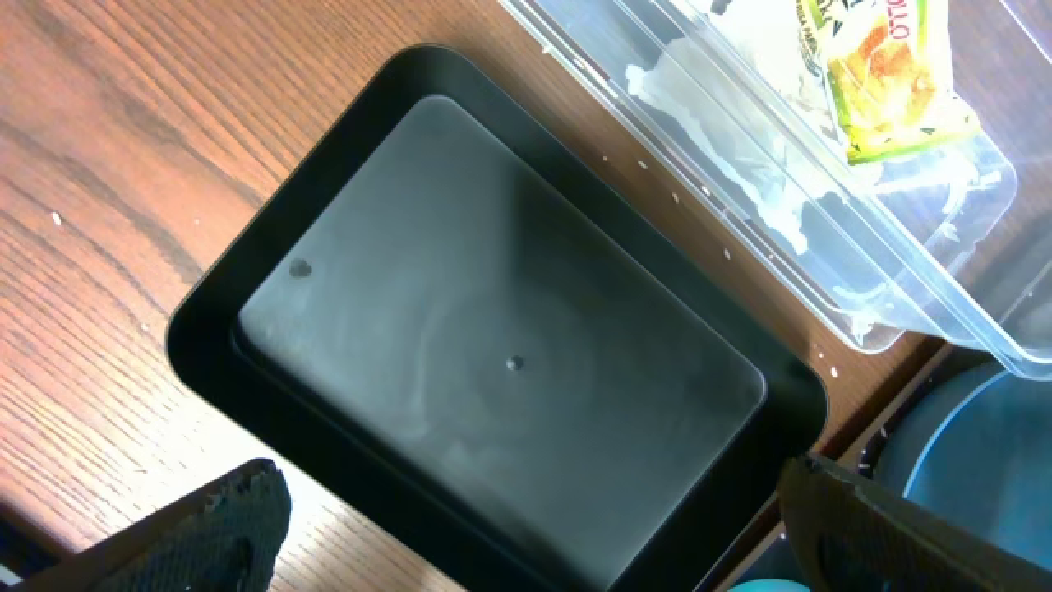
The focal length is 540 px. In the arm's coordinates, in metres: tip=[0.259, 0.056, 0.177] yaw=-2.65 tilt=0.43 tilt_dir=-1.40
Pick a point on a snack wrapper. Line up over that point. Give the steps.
Snack wrapper: pixel (875, 41)
Where the gripper would land: (477, 343)
Gap right in the picture ≈ 0.177 m
Gap up in the picture ≈ 0.142 m
Picture right, in the arm's axes = (cos(yaw), sin(yaw)) = (cos(-2.65), sin(-2.65)) = (-0.882, -0.472)
Picture up, in the arm's axes = (-sin(yaw), cos(yaw)) = (0.472, -0.882)
Move = gap right × picture right + gap up × picture up = 0.177 × (-0.882, -0.472) + 0.142 × (0.472, -0.882) = (-0.089, -0.209) m
Goal = tip + move = (0.259, 0.056) + (-0.089, -0.209) = (0.170, -0.153) m
Length of the move = √((-0.089)² + (-0.209)²) = 0.227 m
Lined up already (within 0.02 m)? 0.227 ≥ 0.02, so no
